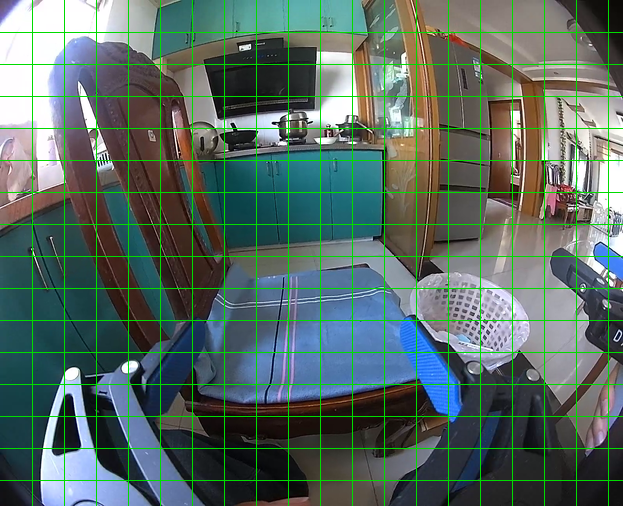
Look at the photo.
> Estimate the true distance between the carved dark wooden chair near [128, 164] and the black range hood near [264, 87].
1.89 m
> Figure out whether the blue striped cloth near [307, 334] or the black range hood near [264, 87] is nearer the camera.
The blue striped cloth
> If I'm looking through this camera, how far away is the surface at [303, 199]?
1.76 m
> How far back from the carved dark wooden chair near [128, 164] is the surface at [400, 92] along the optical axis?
0.97 m
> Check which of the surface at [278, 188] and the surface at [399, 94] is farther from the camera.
The surface at [278, 188]
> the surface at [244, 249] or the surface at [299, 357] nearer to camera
The surface at [299, 357]
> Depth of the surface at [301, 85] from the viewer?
1.69 m
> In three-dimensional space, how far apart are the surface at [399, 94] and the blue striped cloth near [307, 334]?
1.61 m
